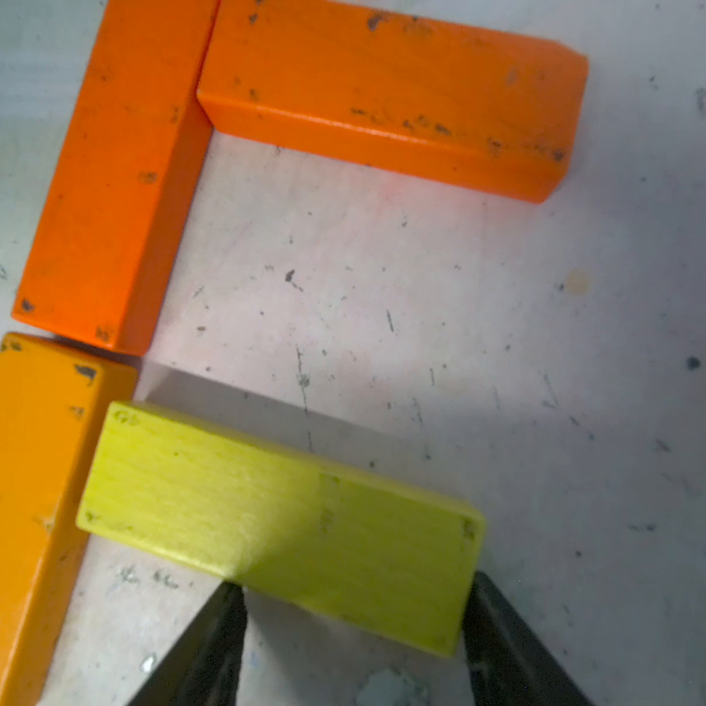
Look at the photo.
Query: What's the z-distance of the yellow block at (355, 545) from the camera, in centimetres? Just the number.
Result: 9
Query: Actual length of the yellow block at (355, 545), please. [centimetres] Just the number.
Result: 9
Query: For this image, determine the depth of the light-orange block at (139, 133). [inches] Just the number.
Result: 4
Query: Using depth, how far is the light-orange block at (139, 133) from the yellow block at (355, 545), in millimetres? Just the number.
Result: 104
